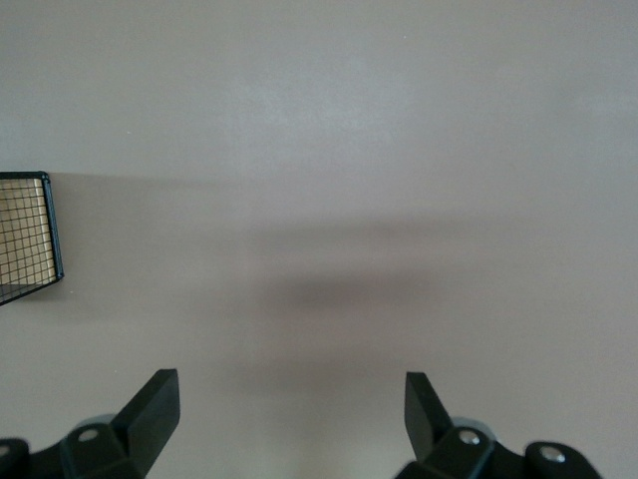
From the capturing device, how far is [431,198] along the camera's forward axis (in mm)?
532

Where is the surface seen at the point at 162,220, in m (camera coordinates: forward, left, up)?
(0.546, 0.225, 0.030)

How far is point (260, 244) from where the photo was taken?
55.0 centimetres

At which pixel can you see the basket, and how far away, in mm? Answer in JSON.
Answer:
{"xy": [28, 239], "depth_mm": 529}

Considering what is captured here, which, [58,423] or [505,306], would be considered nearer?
[505,306]

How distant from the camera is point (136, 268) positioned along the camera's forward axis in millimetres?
561

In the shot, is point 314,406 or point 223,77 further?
point 314,406

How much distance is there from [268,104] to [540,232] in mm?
415

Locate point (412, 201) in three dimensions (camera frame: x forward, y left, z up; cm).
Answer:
(53.3, -12.5, 5.5)

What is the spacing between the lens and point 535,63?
1.627 feet

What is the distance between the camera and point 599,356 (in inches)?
22.49

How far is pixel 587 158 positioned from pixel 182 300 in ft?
1.974

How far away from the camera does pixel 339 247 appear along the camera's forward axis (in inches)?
21.57

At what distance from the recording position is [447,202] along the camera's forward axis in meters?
0.533

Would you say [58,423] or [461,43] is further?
[58,423]

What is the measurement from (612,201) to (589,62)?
187mm

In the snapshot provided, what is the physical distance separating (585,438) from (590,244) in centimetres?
31.1

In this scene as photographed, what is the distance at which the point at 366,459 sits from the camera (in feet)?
2.014
